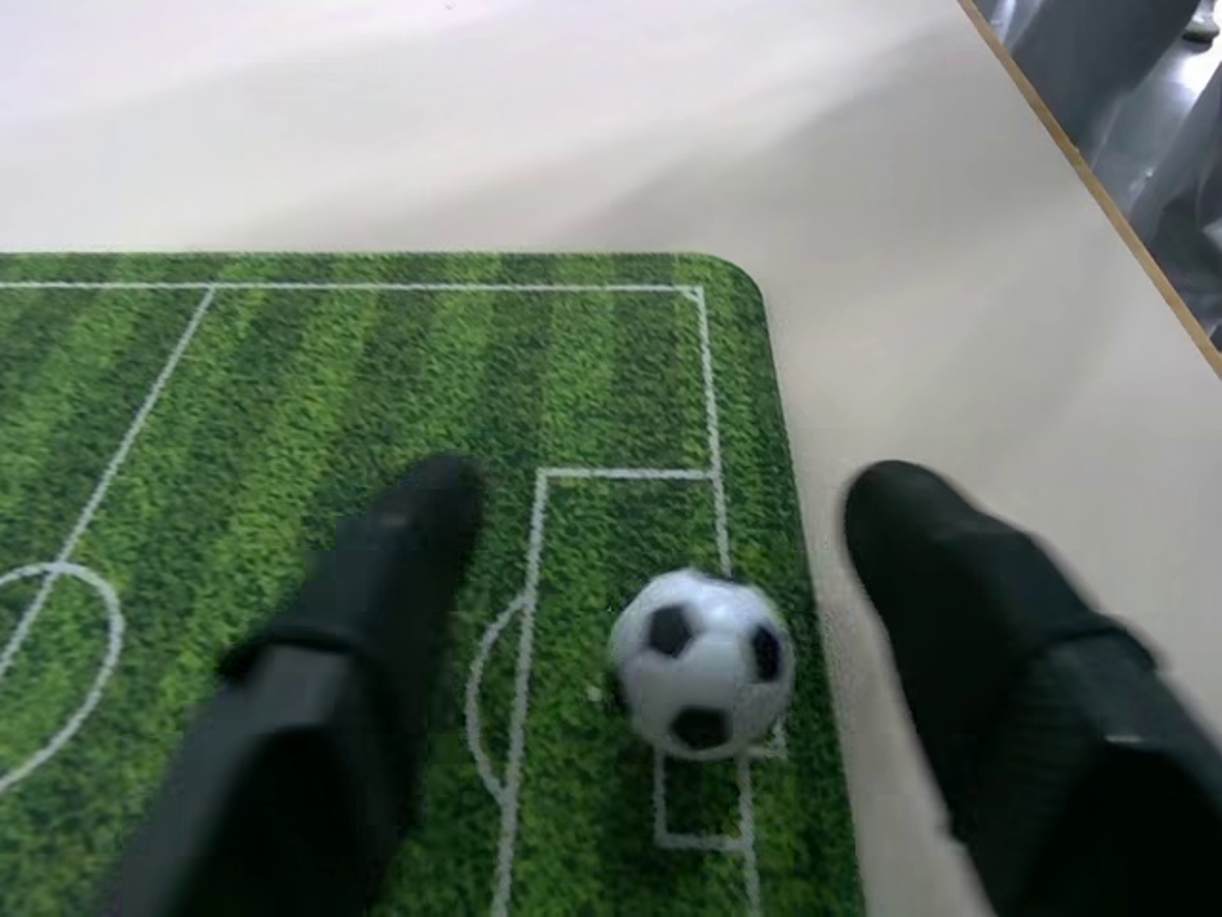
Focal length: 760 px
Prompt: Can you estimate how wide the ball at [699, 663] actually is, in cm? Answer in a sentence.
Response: The estimated width of the ball at [699, 663] is 2.5 centimetres.

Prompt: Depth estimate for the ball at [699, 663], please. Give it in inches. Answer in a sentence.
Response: The distance between the lens and the ball at [699, 663] is 3.7 inches.

